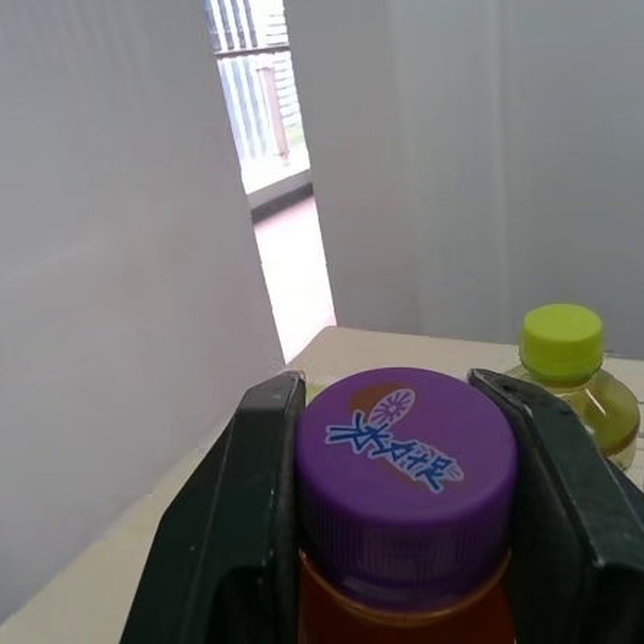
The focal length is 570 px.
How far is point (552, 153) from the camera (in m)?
0.836
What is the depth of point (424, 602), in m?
0.071
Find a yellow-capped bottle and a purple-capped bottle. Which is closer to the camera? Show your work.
Yellow-capped bottle: pixel (562, 333), depth: about 21.9 cm
Purple-capped bottle: pixel (405, 454), depth: about 7.4 cm
Comparison: 7.4 < 21.9
Closer: purple-capped bottle
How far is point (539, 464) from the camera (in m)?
0.069
